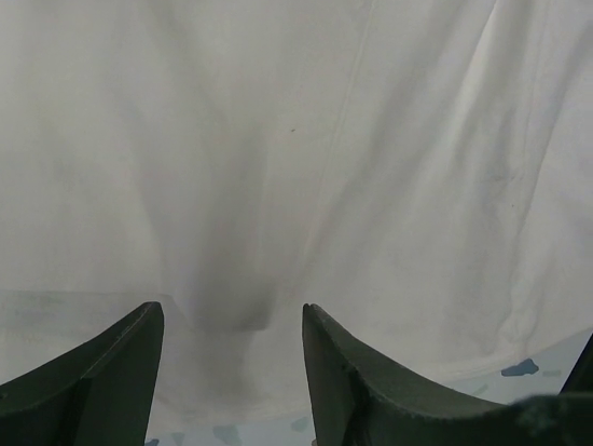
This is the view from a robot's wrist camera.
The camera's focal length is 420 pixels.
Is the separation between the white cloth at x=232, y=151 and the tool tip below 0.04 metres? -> no
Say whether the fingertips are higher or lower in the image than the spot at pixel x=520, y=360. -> higher
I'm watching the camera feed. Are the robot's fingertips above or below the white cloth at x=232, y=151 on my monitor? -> below
